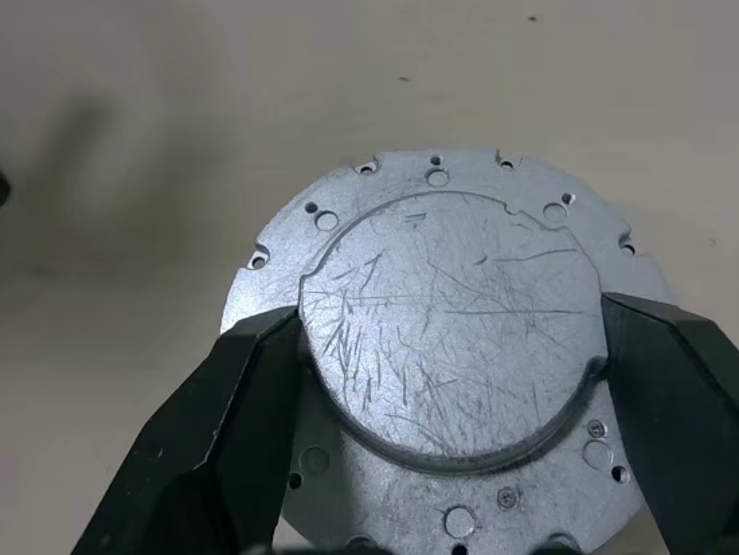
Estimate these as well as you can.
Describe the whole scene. Two black gripper fingers reach in from the bottom of the view, on either side of a silver-grey disc-shaped metal part with a raised, scratched centre and small holes around its rim. Behind it is a plain beige surface with a few dark specks and a soft shadow on the left.
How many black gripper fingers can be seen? Two black gripper fingers can be seen.
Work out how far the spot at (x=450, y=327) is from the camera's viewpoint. 9.6 cm
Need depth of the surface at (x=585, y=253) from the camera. 10.0 cm
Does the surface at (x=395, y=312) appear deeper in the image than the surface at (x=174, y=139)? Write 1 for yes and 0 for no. 0
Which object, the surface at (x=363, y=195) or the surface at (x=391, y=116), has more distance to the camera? The surface at (x=391, y=116)
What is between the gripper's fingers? A round, scratched metal part.
